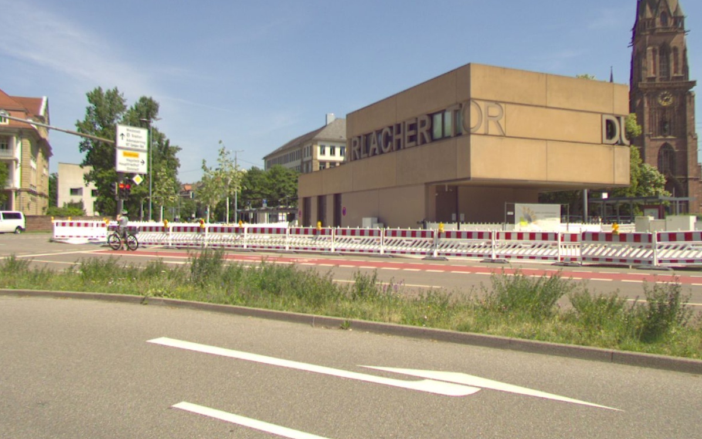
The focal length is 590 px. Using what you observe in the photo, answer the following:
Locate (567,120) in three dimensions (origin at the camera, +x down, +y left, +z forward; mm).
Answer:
(-4310, -9715, 26069)

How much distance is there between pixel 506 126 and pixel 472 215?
5.11 metres

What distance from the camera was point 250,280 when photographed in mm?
9846

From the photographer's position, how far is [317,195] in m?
40.0

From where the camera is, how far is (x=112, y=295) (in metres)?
9.67

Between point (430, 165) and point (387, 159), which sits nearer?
point (430, 165)

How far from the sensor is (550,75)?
2564cm

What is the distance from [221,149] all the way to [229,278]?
83.4 ft

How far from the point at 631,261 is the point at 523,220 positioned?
8.70m

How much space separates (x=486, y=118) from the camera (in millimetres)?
24297

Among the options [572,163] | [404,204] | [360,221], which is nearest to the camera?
[572,163]

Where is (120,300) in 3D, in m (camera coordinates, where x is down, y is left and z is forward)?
(1.26, 3.72, 9.50)

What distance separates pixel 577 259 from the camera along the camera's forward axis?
18543 mm

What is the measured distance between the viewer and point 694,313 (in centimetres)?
674

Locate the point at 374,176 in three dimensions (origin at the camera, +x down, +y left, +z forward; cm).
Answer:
(-230, -131, 3206)

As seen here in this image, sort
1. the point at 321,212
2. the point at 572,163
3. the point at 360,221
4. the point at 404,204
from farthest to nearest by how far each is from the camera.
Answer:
the point at 321,212
the point at 360,221
the point at 404,204
the point at 572,163

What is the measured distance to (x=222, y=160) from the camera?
3443 centimetres

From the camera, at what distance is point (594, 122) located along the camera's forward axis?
2663cm

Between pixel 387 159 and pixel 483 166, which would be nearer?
pixel 483 166

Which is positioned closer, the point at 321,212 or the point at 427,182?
the point at 427,182

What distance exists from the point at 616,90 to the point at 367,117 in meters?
12.8

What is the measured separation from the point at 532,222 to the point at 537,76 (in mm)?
6263

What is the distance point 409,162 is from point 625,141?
33.0ft
